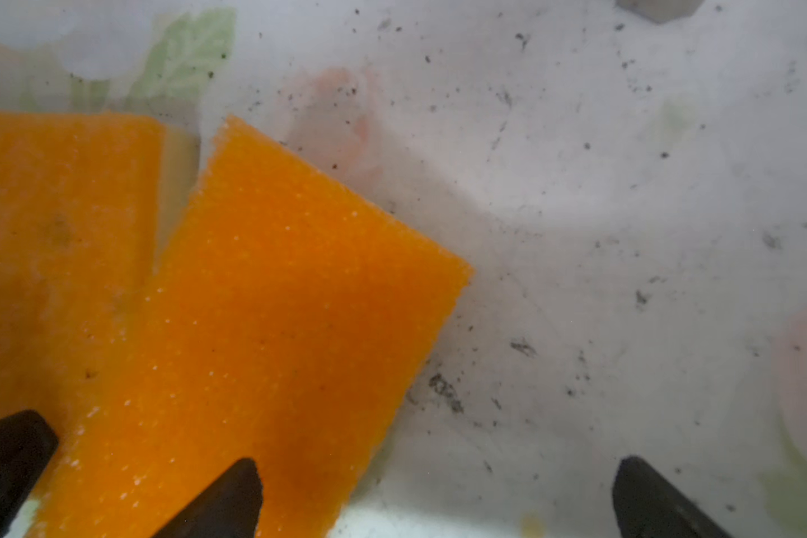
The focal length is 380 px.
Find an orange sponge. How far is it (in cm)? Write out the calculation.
Location: (301, 296)
Opposite edges: (132, 334), (373, 451)
Apparent size = sqrt((373 - 132)^2 + (451 - 334)^2) = 268 px
Actual size: about 7.3 cm
Distance = focal length * actual size / apparent size = 380 * 7.3 / 268 = 10.4 cm
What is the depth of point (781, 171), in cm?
9.8
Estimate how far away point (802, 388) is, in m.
0.096
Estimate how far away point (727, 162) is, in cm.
10.1
